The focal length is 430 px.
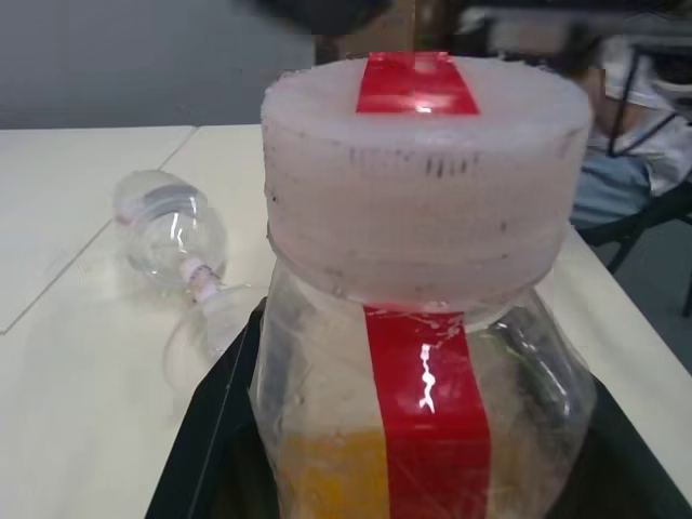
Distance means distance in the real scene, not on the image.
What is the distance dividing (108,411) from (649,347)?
30.8 centimetres

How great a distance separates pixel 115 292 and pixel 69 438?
0.111 m

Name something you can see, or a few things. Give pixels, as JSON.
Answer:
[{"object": "wine glass", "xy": [178, 243]}]

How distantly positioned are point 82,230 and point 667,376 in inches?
16.88

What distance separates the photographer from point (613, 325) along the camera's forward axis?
10.61 inches

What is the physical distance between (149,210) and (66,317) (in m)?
0.095

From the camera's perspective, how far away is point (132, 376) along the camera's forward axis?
0.782ft

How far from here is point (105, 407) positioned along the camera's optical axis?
0.223 meters

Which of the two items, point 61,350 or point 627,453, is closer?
point 627,453

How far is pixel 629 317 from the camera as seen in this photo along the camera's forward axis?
276 millimetres

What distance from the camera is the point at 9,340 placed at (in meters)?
0.266

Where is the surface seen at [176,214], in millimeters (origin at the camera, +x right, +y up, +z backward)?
(-130, 36, -326)

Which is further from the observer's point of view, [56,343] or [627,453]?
[56,343]

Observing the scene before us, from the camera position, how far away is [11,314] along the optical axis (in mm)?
285

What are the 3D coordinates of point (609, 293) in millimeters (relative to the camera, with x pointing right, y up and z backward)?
(181, -22, -295)

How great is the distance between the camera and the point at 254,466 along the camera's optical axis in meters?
0.063

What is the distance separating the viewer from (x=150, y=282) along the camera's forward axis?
29.8 centimetres

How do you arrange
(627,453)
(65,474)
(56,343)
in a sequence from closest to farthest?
1. (627,453)
2. (65,474)
3. (56,343)
